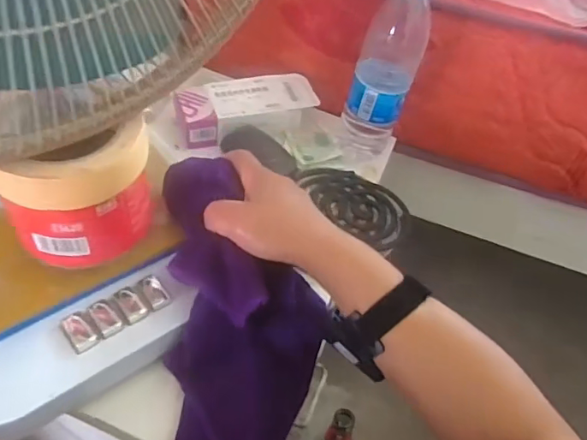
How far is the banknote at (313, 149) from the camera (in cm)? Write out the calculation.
Endpoints: (284, 146), (340, 146)
Actual size ≈ 6.8 cm
Size in pixels = 340 - 284 = 56 px
Focal length ≈ 520 px
Depth = focal length × actual size / size in pixels = 520 × 6.8 / 56 = 63.1 cm
